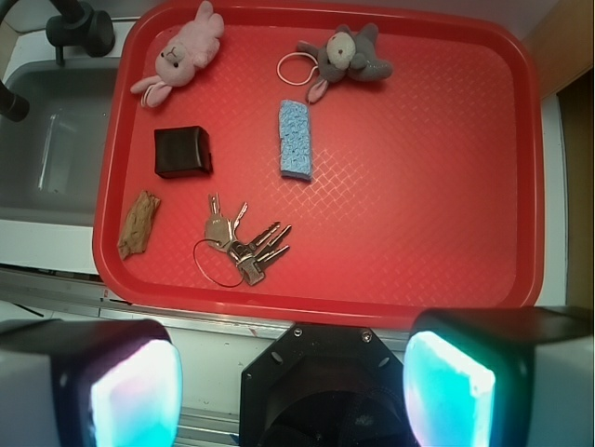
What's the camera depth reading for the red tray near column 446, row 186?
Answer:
It's 30.4 centimeters away.
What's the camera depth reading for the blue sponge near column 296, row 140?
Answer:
I'd say 29.6 centimeters.
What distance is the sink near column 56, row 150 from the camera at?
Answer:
The sink near column 56, row 150 sits about 34.2 centimeters away.
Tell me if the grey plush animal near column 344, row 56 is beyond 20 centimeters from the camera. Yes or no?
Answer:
Yes.
